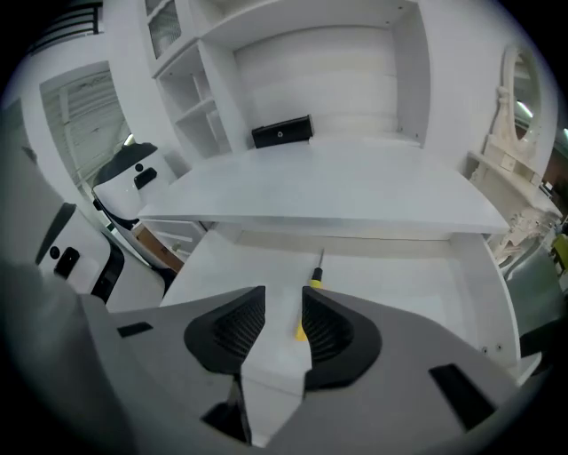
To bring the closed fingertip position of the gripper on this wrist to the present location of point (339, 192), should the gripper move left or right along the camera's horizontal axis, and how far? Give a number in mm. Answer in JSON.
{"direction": "right", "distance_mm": 86}

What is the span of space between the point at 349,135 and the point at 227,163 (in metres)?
0.475

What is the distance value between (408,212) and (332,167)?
166 mm

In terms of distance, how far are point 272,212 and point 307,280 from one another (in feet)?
0.423

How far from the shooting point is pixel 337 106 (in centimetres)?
42.8

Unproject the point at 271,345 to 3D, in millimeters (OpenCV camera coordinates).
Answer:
(-20, 171, 152)

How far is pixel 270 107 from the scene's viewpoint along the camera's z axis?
0.488 metres

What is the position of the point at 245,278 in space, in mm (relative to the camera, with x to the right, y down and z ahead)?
(-75, 101, 237)

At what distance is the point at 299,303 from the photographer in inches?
7.48

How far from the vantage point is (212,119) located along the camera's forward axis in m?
0.561

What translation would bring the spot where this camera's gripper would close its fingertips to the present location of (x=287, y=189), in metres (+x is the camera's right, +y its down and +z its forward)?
(0.010, -0.110, 0.105)

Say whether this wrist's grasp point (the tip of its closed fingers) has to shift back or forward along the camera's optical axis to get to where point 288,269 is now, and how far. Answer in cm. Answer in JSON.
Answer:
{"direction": "forward", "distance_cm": 12.9}

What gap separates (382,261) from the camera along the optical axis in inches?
8.10

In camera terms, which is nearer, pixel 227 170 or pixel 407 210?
pixel 407 210

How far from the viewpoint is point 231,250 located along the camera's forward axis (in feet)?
0.941

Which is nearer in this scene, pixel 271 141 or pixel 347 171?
pixel 347 171

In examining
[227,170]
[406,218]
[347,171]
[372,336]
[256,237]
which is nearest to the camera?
[372,336]

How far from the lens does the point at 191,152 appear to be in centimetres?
52.4

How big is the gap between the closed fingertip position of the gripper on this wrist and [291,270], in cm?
13.2

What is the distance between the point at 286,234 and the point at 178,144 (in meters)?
1.085

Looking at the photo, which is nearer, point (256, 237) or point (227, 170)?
point (256, 237)

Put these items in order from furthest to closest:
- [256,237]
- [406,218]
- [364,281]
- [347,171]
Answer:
1. [256,237]
2. [347,171]
3. [364,281]
4. [406,218]

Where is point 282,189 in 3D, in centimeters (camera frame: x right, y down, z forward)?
(-0.4, -5.7, 21.4)

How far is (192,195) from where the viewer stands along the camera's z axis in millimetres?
286

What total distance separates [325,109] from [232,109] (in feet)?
1.236

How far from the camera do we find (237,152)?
1.579ft

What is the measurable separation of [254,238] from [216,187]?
0.495 ft
